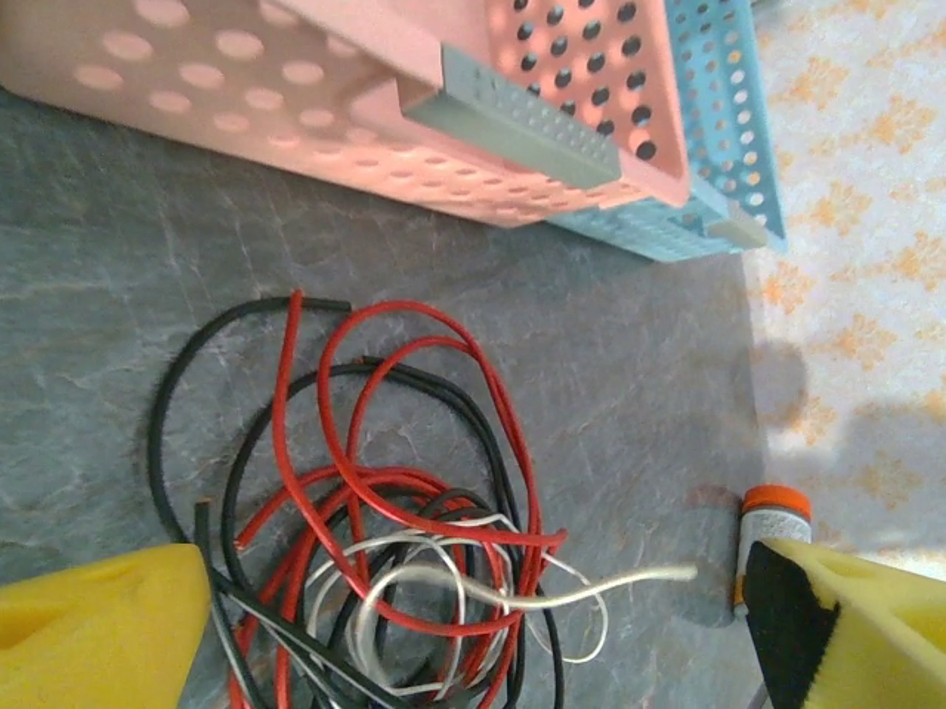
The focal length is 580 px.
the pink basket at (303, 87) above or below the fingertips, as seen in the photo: above
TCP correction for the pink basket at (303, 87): left by 3.9 cm / up by 7.0 cm
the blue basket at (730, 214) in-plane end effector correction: right by 12.3 cm / up by 1.2 cm
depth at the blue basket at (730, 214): 27.7 cm
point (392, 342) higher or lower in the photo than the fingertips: higher
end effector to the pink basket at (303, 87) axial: 7.3 cm
